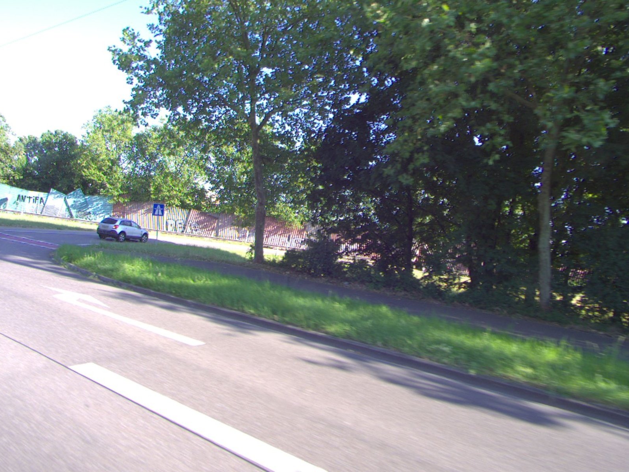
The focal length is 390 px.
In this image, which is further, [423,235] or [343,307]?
[423,235]

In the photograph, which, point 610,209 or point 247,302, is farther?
point 610,209

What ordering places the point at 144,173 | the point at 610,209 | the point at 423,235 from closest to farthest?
the point at 610,209, the point at 423,235, the point at 144,173

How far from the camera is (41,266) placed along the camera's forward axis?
11598 millimetres

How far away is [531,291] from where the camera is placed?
11907 mm

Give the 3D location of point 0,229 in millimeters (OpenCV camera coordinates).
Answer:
(-21125, -421, 26011)

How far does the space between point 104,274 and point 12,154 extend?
238 feet

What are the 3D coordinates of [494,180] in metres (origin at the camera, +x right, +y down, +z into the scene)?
(6.05, -1.78, 13.13)

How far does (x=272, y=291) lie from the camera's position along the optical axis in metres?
9.70

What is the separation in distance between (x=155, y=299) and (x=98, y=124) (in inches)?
2399

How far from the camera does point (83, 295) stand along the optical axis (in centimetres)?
770

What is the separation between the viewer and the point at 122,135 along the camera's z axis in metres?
60.8

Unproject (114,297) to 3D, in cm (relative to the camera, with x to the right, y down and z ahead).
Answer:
(-416, 123, 802)

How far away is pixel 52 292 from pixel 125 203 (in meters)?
58.6

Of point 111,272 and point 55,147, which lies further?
point 55,147

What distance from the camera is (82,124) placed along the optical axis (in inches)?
2242

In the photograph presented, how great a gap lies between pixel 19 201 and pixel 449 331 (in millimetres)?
75136

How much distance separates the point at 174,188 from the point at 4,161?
30.8 metres

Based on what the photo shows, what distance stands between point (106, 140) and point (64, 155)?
44.6ft

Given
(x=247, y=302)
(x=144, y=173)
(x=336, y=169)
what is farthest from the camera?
(x=144, y=173)

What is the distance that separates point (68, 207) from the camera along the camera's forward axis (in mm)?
62136

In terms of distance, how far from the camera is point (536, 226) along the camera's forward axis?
12524 mm

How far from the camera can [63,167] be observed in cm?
6616
